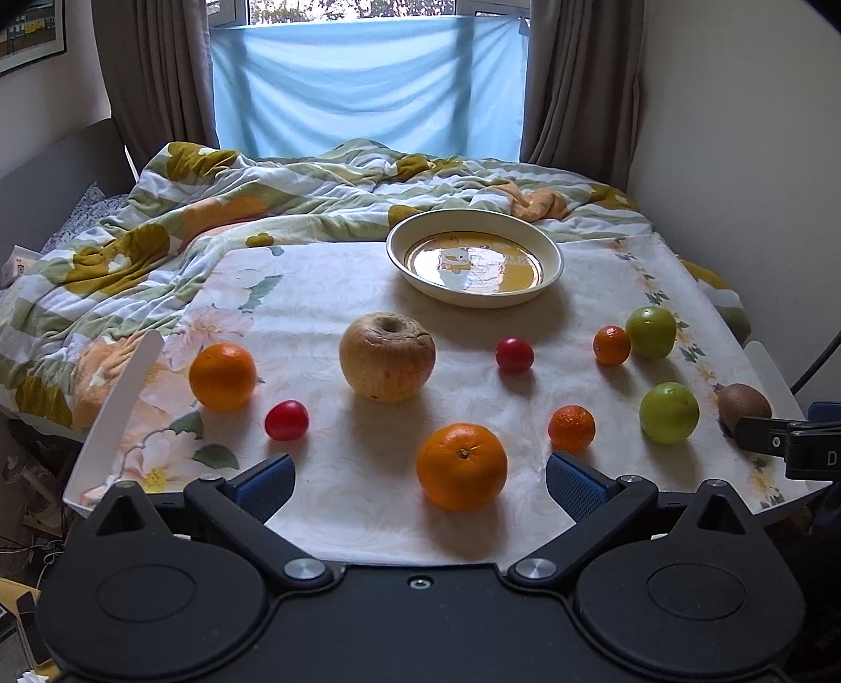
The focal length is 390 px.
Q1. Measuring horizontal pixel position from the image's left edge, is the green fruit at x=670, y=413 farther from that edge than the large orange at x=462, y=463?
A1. Yes

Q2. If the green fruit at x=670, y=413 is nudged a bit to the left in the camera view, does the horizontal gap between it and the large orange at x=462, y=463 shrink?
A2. Yes

